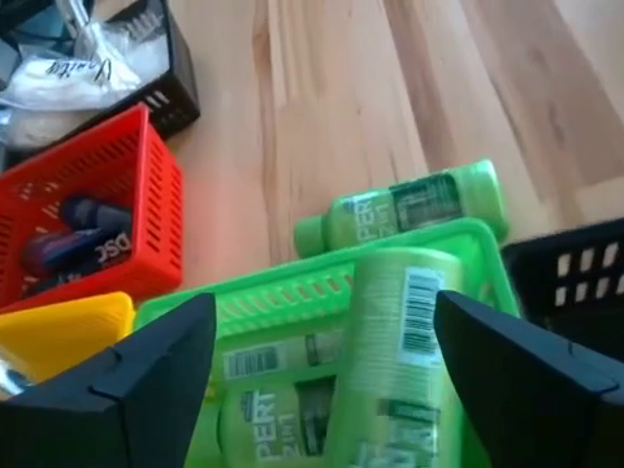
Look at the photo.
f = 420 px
Which sits further from the lens, point (221, 284) or point (458, 164)? Format: JSON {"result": "point (458, 164)"}
Which sits further from the lens, point (274, 354) or point (524, 121)? Format: JSON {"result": "point (524, 121)"}
Which sits further from the lens, point (576, 50) or point (310, 83)? Format: JSON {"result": "point (310, 83)"}
Based on this photo, what's the distance between point (524, 121) and point (532, 172) (mm)? Format: JSON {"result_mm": 30}
Guess how far point (532, 172) is from the lens. (in mm) Format: JSON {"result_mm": 203}
Give an estimate of the distance between point (310, 83) and point (274, 354). (in mm) Format: JSON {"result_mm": 189}
Could you tell me how far apart point (576, 50) and point (221, 284) really are (mm)? Format: JSON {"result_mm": 214}
